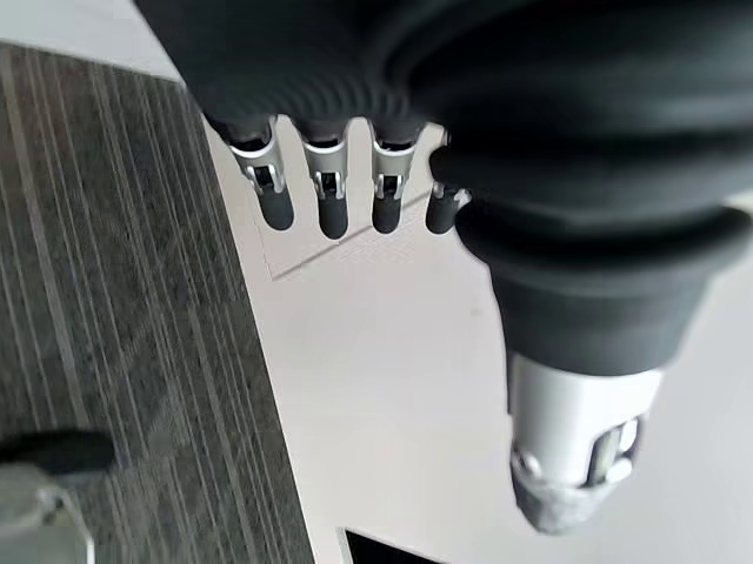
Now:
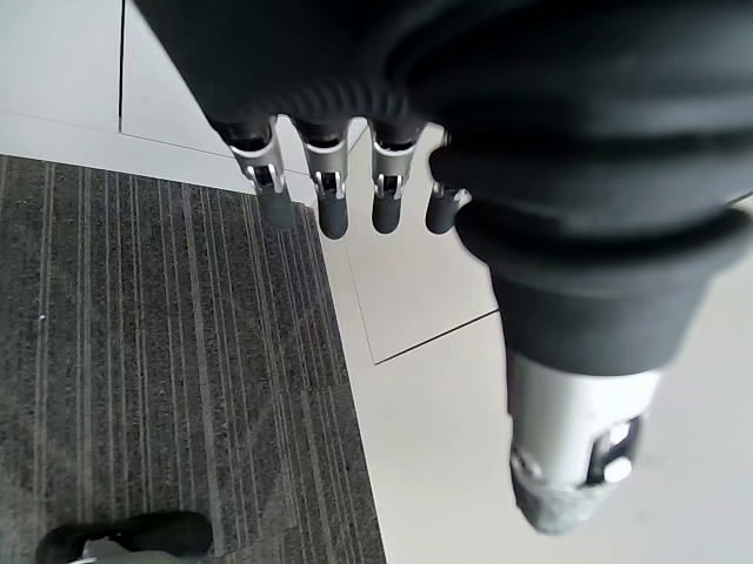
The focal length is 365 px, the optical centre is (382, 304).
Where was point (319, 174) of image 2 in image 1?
on the gripper
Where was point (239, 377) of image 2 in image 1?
[103, 293]
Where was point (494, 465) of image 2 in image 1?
[388, 372]
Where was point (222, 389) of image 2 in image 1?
[81, 307]
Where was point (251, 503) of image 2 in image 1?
[131, 426]
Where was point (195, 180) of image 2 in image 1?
[20, 37]
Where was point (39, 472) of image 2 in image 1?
out of view
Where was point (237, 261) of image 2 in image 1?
[86, 150]
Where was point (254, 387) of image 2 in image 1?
[125, 304]
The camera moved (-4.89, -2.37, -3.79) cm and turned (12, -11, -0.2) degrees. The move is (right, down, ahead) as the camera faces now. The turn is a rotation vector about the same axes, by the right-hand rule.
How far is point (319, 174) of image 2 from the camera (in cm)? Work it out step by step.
In image 1: it moves with the camera, so can't triangulate
Depth ≈ 15.8 cm
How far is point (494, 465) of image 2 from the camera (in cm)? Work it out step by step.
In image 1: (388, 372)
Lens distortion: small
Corrected for the turn = (388, 372) rotated by (-12, 11, 0.2) degrees = (462, 459)
Disparity in x = 462 − 494 = -32 px
Pixels from centre = 462 − 382 = 80 px
Depth = (focal length × move right − pixels from centre × move ahead) / disparity = (365 × (-4.89) − 80 × (-3.79)) / (-32) = (-1784.85 − (-303.2)) / (-32) = -1481.65 / (-32) = 46.3 cm
